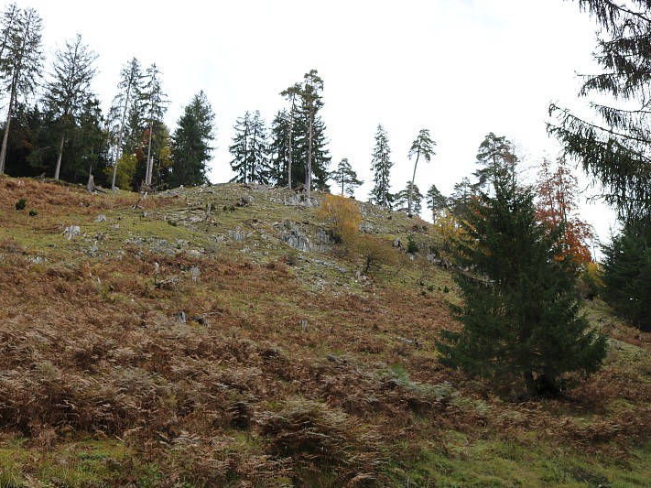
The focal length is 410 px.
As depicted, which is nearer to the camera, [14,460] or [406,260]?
[14,460]

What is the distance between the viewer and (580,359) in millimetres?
11610

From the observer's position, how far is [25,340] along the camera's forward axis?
29.1 feet

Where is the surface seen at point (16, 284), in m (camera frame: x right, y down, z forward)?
(-10.84, 1.42, 14.43)

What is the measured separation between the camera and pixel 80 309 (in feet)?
43.3

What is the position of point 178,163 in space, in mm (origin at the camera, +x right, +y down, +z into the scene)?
(-20589, -11257, 57383)

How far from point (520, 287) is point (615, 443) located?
14.1 ft

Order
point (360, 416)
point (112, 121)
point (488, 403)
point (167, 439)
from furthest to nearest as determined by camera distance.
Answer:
1. point (112, 121)
2. point (488, 403)
3. point (360, 416)
4. point (167, 439)

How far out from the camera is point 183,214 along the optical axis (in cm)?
3133

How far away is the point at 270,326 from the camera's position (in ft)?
52.2

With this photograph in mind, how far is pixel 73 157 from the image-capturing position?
4519 cm

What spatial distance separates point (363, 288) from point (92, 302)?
51.6 ft

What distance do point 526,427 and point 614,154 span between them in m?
6.43

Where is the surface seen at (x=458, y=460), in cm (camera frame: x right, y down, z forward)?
(245, 400, 758)

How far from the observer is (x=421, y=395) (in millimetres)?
10573

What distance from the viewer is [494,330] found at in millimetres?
12053

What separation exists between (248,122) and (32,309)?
6044 cm

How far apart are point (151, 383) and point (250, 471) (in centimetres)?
316

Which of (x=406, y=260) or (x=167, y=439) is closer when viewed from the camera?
(x=167, y=439)

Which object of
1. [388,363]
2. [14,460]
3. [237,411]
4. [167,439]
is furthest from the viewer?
[388,363]

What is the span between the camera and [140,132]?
48506 mm

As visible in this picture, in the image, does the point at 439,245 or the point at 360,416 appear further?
the point at 439,245

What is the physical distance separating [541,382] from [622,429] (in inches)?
102
